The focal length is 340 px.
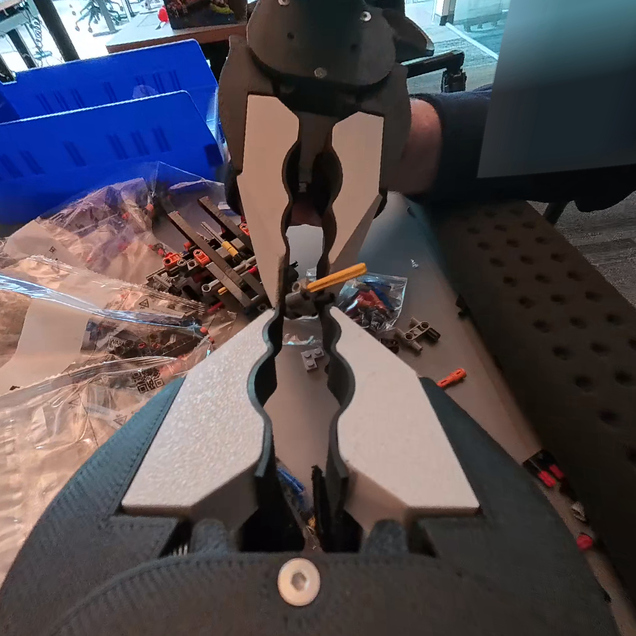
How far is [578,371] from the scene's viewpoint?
0.201 m

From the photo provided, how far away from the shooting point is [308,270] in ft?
1.032

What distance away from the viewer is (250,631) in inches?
1.60

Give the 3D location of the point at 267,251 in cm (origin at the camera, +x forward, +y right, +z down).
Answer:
(15.2, -2.3, -2.8)

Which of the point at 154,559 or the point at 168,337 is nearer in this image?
the point at 154,559

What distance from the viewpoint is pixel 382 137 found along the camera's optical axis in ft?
0.567

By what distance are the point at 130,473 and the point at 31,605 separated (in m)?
0.023

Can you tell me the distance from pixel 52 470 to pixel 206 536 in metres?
0.166

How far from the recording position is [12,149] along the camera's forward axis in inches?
13.67

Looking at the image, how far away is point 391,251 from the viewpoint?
12.71 inches

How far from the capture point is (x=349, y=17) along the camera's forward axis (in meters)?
0.181

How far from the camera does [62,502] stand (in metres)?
0.059

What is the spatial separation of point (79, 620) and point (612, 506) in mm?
211

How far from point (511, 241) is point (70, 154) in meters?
0.438

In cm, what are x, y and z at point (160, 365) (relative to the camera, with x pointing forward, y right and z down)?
(20.9, -10.0, 3.1)

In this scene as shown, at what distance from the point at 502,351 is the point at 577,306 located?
0.060m

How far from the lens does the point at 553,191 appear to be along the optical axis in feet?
1.119

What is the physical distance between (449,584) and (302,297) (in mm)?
111

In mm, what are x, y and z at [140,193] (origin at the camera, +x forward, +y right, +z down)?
(329, -171, -117)

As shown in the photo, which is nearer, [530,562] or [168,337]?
[530,562]

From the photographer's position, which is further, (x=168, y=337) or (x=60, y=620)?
(x=168, y=337)
